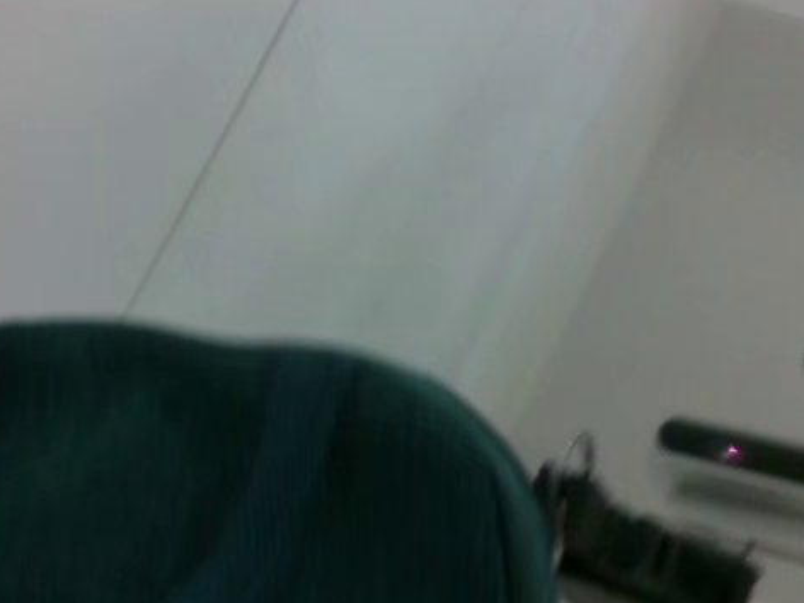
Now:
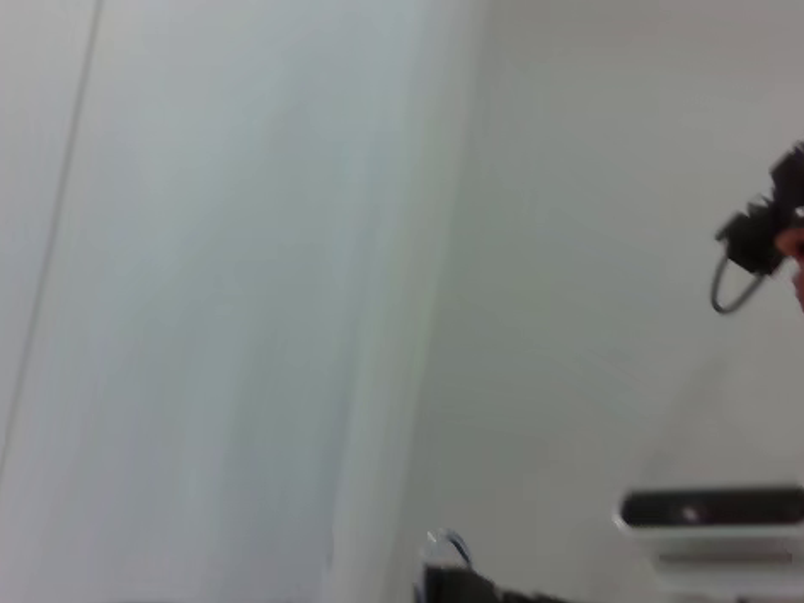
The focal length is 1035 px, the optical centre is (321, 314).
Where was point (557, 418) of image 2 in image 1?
[646, 492]
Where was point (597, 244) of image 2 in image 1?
[735, 334]
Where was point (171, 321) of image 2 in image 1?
[305, 257]
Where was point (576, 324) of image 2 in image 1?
[691, 406]
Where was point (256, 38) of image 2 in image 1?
[458, 25]
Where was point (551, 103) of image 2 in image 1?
[727, 184]
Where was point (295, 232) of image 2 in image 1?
[441, 221]
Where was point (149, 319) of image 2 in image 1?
[286, 247]
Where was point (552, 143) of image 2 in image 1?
[718, 224]
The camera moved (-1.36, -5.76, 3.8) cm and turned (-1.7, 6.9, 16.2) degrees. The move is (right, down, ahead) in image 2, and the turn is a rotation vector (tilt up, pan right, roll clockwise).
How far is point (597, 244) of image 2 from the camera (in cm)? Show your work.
Match in image 1: (735, 334)
Lens distortion: small
Corrected for the turn = (735, 334) rotated by (1.7, -6.9, -16.2) degrees = (584, 209)
Shift in y = 209 - 244 = -35 px
Pixels from centre = 209 - 314 = -105 px
Depth = (focal length * move down - pixels from centre * move ahead) / shift = (1035 * (-5.76) - (-105) * 3.8) / (-35) = (-5961.6 - (-399)) / (-35) = -5562.6 / (-35) = 158.9 cm
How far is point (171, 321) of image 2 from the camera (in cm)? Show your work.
Match in image 1: (305, 257)
Lens distortion: small
Corrected for the turn = (305, 257) rotated by (1.7, -6.9, -16.2) degrees = (161, 250)
Shift in y = 250 - 321 = -71 px
Pixels from centre = 250 - 314 = -64 px
Depth = (focal length * move down - pixels from centre * move ahead) / shift = (1035 * (-5.76) - (-64) * 3.8) / (-71) = (-5961.6 - (-243.2)) / (-71) = -5718.4 / (-71) = 80.5 cm
